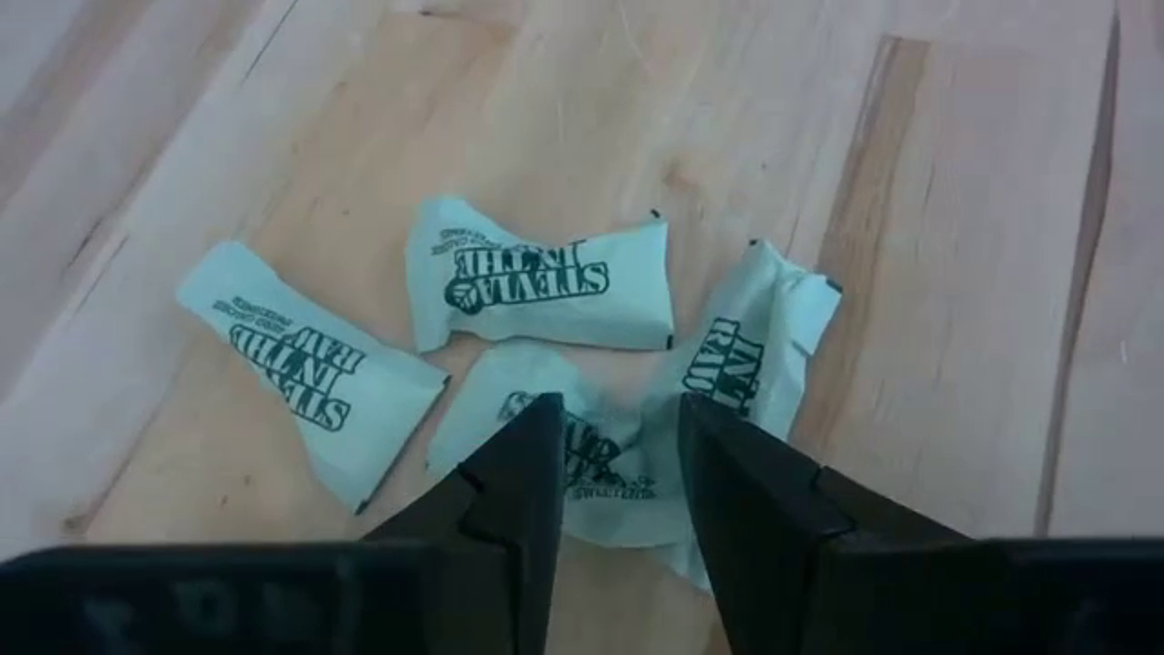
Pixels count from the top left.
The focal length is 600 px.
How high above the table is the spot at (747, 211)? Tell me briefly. Its height is 0.0cm.
